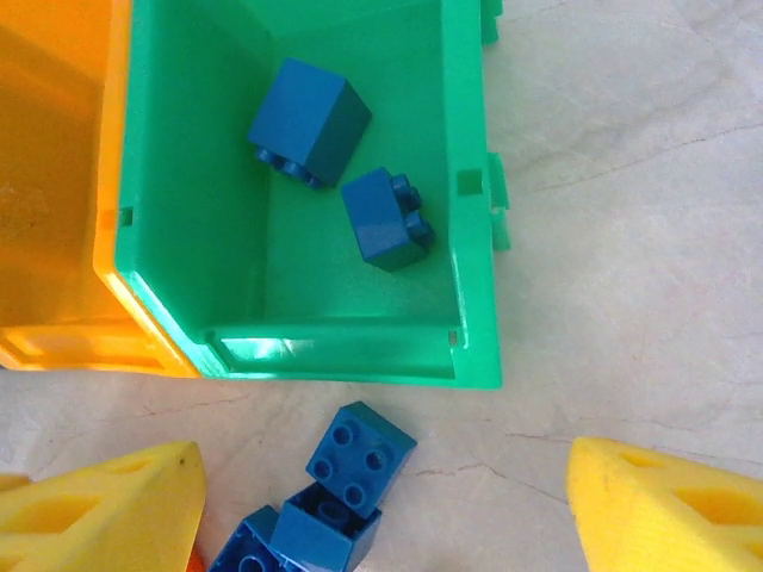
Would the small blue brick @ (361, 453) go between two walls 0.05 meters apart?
yes

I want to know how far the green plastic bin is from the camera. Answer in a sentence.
From where the picture was taken, the green plastic bin is about 0.204 meters away.

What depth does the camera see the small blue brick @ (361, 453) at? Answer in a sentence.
Seen from the camera, the small blue brick @ (361, 453) lies at a depth of 0.181 meters.

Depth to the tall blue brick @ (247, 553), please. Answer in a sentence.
The z-distance from the camera to the tall blue brick @ (247, 553) is 0.195 meters.

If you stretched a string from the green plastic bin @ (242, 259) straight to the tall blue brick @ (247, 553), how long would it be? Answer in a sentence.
A straight line from the green plastic bin @ (242, 259) to the tall blue brick @ (247, 553) would be 0.124 meters long.

